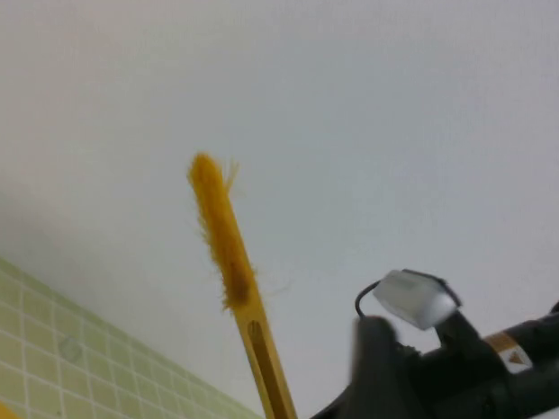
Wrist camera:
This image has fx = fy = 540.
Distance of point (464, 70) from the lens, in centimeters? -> 60.0 cm
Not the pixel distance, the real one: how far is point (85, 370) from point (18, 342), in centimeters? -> 9.2 cm
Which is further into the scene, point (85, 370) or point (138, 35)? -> Point (85, 370)
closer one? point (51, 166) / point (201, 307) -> Point (51, 166)
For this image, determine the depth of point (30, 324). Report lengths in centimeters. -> 56.1 cm
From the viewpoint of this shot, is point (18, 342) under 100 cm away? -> Yes
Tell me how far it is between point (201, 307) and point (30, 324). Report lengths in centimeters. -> 24.2 cm
